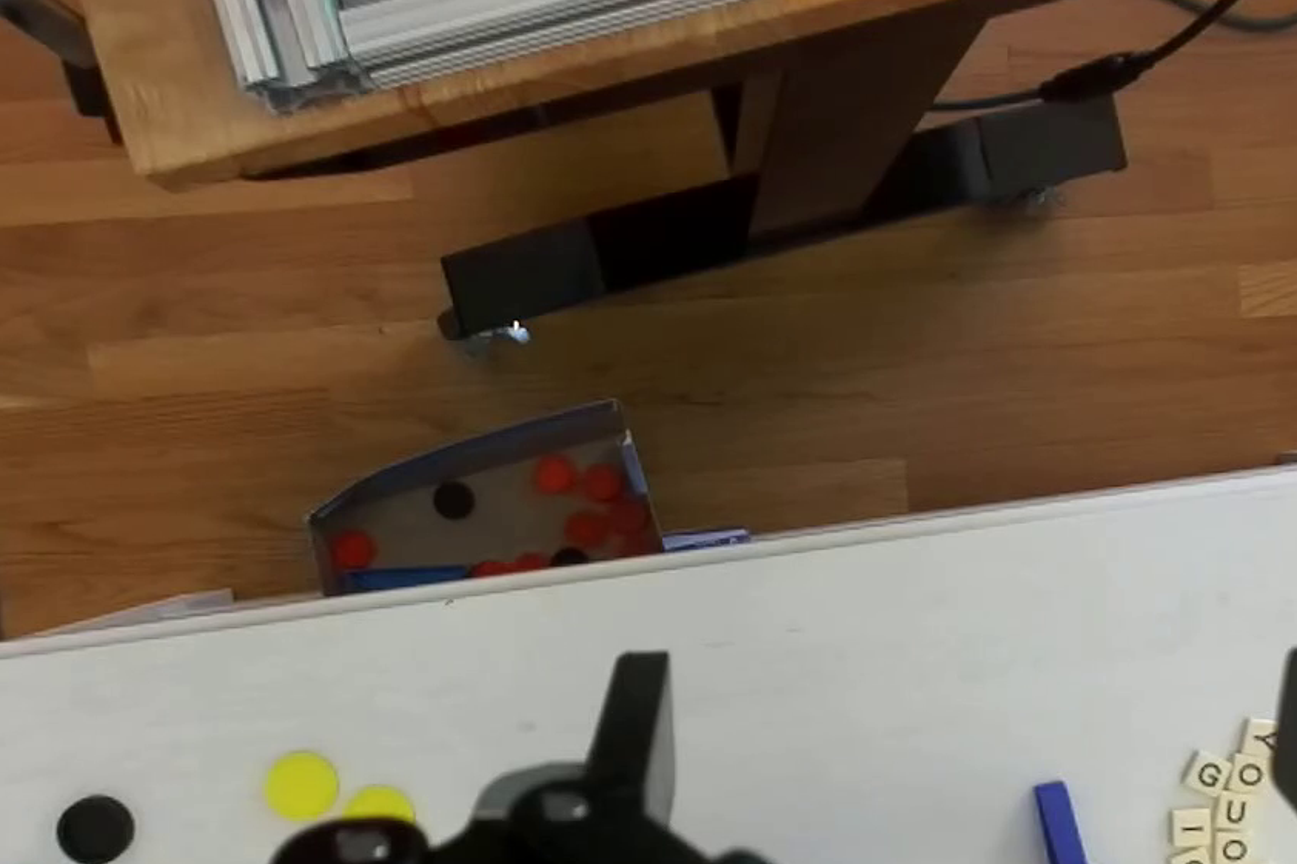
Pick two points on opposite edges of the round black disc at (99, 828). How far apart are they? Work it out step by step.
Actual span ≈ 3.6 cm
Endpoints: (60, 848), (129, 813)
Span in the image = √((129 - 60)² + (848 - 813)²) = 77 px
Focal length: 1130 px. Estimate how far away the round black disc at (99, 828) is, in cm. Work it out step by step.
Depth = focal length × actual span / span in the image = 1130 × 3.6 / 77 = 52.8 cm
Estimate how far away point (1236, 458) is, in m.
1.193
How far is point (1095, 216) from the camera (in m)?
1.157
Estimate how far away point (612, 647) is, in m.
0.538
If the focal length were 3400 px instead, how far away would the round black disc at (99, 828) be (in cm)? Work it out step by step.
Depth = focal length × actual span / span in the image = 3400 × 3.6 / 77 = 159.0 cm
